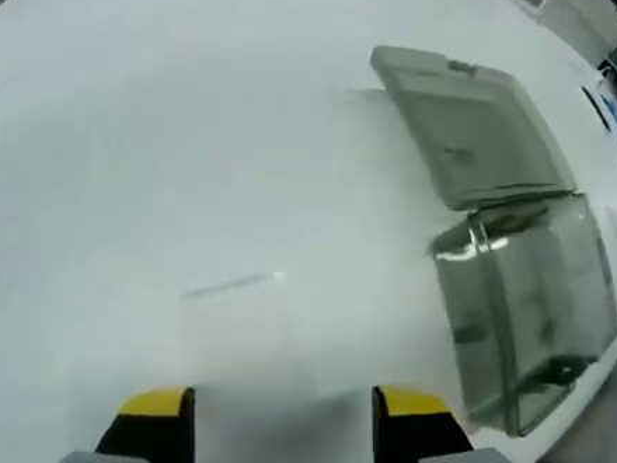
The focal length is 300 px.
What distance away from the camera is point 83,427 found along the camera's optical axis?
96 millimetres

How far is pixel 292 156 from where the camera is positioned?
0.17 meters

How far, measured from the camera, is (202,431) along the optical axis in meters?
0.11

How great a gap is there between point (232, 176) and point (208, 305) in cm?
7.1

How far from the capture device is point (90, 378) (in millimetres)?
107

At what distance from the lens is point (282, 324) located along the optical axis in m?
0.14

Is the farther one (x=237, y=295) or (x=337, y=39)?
(x=337, y=39)

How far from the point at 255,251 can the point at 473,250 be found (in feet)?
0.35

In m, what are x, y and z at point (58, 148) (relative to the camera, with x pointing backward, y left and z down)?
(-0.146, 0.169, -0.064)

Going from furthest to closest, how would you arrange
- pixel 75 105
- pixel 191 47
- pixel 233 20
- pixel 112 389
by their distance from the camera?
pixel 233 20 > pixel 191 47 > pixel 75 105 > pixel 112 389

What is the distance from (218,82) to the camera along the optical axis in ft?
0.60

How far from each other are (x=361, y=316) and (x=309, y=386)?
4.3 centimetres

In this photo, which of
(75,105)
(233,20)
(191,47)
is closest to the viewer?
(75,105)

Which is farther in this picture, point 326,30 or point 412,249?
point 326,30

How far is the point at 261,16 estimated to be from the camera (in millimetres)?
223

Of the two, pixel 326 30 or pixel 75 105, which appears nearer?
pixel 75 105

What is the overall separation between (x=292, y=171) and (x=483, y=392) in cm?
16.1

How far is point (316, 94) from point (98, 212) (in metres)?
0.16

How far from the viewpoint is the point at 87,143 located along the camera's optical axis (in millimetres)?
151

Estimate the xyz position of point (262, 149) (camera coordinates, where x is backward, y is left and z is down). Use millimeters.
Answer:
(-168, 26, -48)

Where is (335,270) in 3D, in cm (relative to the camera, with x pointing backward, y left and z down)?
(-15.1, -1.4, 1.9)

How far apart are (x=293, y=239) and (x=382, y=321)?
2.47 inches

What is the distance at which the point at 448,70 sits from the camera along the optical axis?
0.19m
